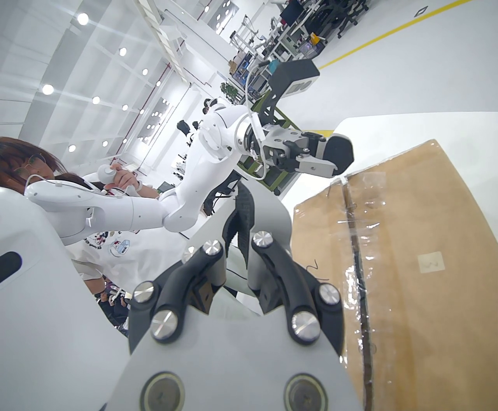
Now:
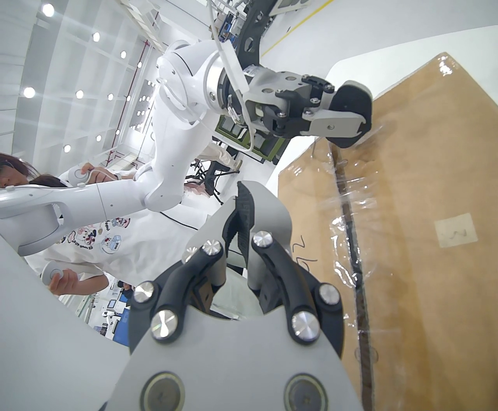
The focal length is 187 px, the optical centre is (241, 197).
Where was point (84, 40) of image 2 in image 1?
[111, 52]
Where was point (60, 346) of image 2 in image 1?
[90, 336]
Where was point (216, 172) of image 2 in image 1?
[217, 194]
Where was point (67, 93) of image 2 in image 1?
[84, 97]
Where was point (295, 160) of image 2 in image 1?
[312, 197]
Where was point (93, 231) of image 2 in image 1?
[105, 232]
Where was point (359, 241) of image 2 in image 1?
[363, 266]
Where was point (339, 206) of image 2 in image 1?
[348, 238]
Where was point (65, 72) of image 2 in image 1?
[86, 78]
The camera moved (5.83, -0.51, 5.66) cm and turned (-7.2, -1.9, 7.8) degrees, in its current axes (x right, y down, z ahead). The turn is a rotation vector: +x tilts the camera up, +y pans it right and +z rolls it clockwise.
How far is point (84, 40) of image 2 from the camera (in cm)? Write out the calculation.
Match in image 1: (111, 52)
Lens distortion: too large to triangulate
Depth by eye ≈ 380.1 cm
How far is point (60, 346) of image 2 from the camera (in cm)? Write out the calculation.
Match in image 1: (90, 336)
Lens distortion: too large to triangulate
Depth by eye ≈ 21.4 cm
